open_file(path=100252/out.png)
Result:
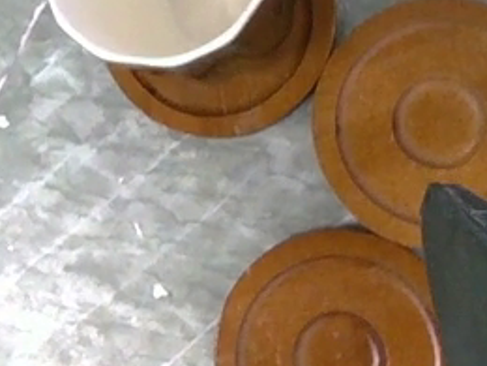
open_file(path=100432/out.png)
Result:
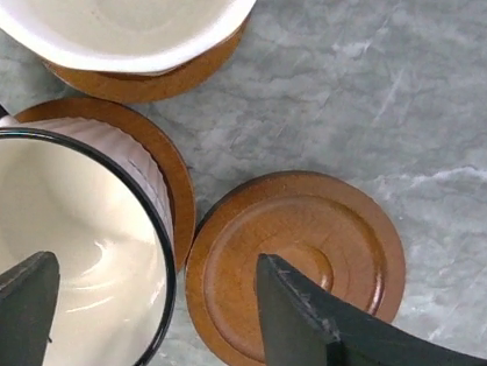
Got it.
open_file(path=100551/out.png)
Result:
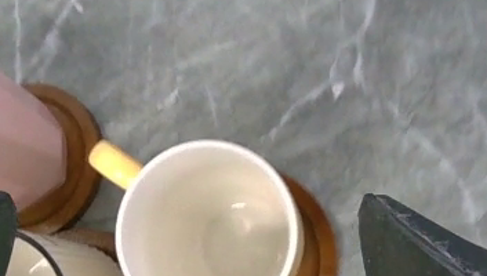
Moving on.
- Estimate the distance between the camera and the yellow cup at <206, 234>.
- 0.365 m.
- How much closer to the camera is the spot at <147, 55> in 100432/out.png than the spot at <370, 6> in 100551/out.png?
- 0.271 m.
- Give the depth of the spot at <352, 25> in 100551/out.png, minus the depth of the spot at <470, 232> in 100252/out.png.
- 0.268 m.
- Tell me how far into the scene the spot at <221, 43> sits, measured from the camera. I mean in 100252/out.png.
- 0.252 m.
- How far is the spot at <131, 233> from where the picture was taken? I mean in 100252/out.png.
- 0.384 m.
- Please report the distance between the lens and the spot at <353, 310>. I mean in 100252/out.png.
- 0.360 m.
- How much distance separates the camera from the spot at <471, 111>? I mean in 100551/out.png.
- 0.362 m.
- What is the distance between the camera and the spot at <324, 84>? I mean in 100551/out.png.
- 0.381 m.
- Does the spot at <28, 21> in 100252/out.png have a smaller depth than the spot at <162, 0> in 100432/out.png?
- No.
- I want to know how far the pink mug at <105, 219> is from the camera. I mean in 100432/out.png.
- 0.234 m.
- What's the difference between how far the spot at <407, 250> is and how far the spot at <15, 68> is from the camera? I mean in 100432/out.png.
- 0.046 m.
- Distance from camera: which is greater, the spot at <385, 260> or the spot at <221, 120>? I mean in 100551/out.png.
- The spot at <221, 120>.
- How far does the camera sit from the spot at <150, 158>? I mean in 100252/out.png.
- 0.382 m.
